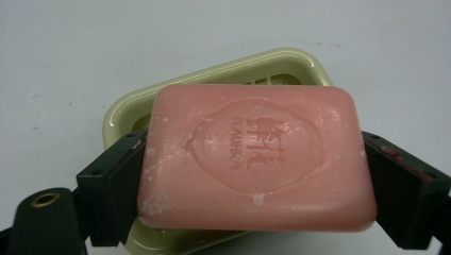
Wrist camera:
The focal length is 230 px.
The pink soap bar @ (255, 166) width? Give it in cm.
4
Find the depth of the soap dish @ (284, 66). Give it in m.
0.13
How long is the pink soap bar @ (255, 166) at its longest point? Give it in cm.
7
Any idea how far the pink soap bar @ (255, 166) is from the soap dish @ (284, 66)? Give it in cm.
8
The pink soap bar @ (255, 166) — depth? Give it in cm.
7
